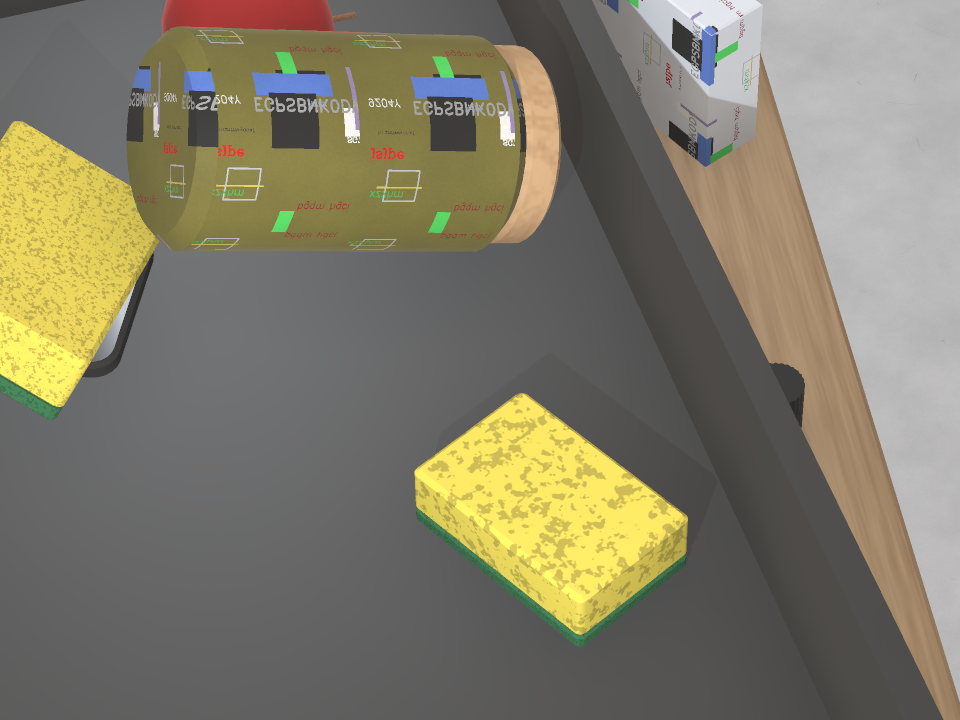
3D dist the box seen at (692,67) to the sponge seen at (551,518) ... 0.22 m
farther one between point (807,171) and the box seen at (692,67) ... point (807,171)
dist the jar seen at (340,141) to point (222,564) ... 0.16 m
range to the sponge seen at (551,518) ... 1.33 m
